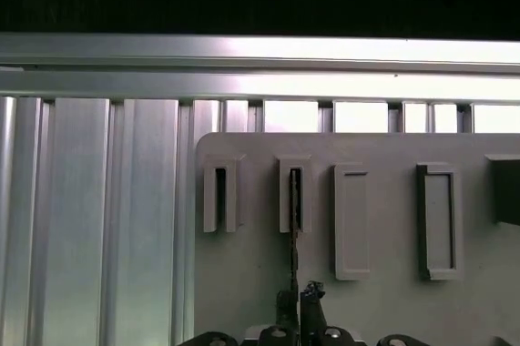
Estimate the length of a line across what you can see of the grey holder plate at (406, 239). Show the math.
True span ~ 11.0 cm
Edge pixels: (376, 341), (378, 135)
Span in the image = sqrt((378 - 376)**2 + (341 - 135)**2) = 206 px
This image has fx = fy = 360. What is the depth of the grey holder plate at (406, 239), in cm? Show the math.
Distance from the camera = focal length * true span / span in the image = 360 * 11.0 / 206 = 19.2 cm
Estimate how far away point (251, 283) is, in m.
0.192
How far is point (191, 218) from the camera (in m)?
0.197
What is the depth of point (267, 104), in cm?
20.2
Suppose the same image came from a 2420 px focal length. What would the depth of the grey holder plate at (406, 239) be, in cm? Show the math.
Distance from the camera = focal length * true span / span in the image = 2420 * 11.0 / 206 = 129.2 cm
